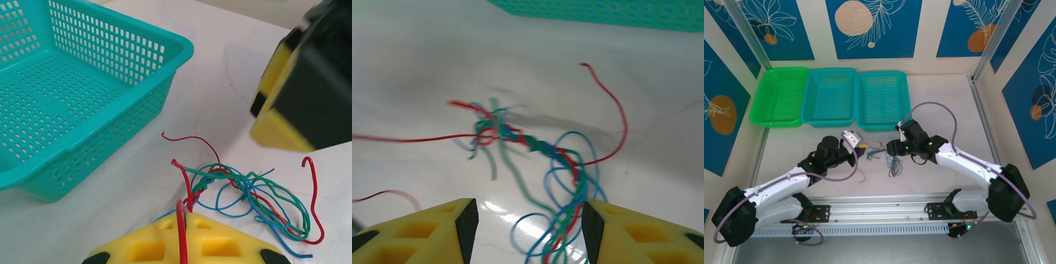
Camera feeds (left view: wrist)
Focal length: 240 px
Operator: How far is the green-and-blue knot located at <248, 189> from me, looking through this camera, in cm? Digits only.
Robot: 26.0
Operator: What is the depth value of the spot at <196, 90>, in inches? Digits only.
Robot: 15.6
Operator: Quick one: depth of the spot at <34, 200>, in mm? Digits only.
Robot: 260
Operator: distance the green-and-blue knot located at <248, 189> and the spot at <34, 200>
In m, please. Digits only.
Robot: 0.235
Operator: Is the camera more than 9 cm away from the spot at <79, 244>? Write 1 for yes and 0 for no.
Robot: 1
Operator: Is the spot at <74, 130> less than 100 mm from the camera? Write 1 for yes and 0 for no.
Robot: 0
